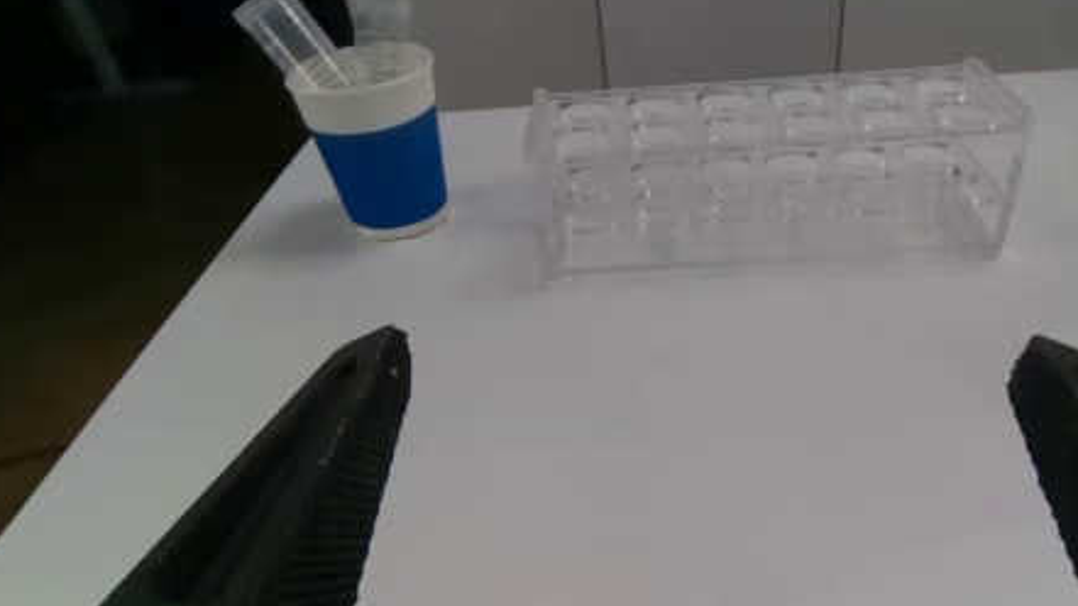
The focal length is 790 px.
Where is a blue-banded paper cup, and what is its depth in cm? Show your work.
Location: (370, 120)
Endpoints: (364, 87), (406, 235)
Apparent size = √((406 - 364)² + (235 - 87)²) = 154 px
Actual size ≈ 8.7 cm
Depth = focal length × actual size / apparent size = 790 × 8.7 / 154 = 44.6 cm
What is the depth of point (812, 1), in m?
1.274
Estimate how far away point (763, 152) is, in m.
0.379
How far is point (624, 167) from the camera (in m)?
0.382
